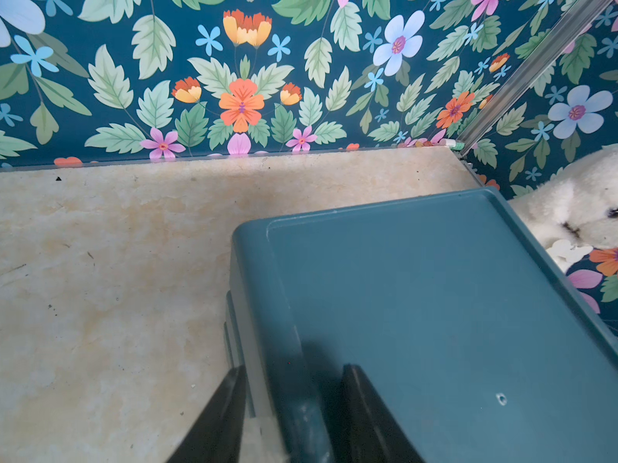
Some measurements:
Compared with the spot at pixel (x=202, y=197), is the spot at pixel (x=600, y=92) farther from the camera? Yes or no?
Yes

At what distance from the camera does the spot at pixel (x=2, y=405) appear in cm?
21.2cm

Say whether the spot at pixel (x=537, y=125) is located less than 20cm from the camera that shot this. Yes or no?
No

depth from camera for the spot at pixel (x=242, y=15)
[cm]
31.6cm

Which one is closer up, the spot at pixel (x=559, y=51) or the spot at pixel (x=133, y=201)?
The spot at pixel (x=133, y=201)

